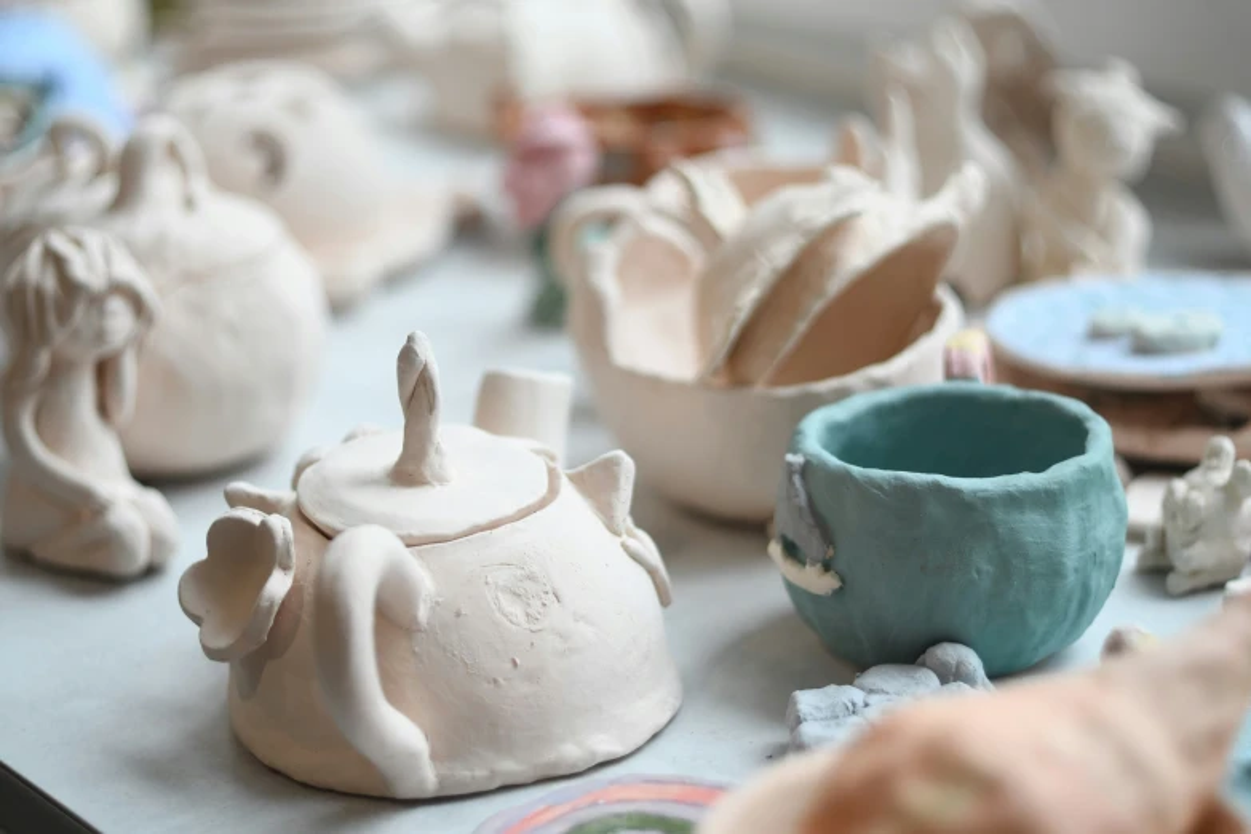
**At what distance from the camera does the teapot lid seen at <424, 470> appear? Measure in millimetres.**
767

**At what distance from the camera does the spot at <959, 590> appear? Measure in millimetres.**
770

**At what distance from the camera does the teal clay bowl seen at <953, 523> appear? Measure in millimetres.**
764

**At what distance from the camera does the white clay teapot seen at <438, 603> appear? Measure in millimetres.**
741

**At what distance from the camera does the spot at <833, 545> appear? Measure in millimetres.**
787

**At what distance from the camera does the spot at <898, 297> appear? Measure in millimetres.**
925

